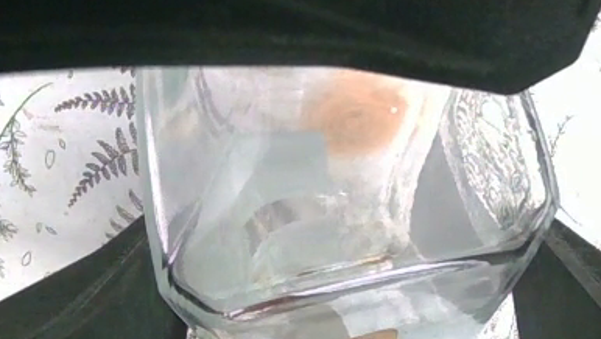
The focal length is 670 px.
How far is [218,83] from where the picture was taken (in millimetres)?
100

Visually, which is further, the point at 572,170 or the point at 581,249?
the point at 572,170

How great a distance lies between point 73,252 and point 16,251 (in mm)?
27

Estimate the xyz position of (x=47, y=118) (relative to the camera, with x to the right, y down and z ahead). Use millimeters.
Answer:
(-105, -22, 291)

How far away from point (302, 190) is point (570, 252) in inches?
1.79

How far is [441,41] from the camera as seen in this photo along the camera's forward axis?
0.213 feet

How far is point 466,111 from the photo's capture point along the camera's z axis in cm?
9.6

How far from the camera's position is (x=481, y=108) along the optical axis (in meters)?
0.097

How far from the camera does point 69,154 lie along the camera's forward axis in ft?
0.969

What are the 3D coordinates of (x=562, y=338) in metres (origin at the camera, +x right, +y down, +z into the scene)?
(0.040, 0.026, 0.101)

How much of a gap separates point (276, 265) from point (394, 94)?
0.030m

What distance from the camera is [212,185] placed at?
10.1 cm

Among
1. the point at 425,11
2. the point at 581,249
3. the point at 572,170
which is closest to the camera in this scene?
the point at 425,11

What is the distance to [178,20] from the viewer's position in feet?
0.152

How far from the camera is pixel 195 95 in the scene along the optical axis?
0.336ft

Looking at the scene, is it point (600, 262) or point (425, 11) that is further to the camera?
point (600, 262)

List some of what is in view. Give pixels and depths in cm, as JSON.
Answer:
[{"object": "wine bottle", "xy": [346, 213], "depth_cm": 9.5}]

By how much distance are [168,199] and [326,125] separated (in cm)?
2.9
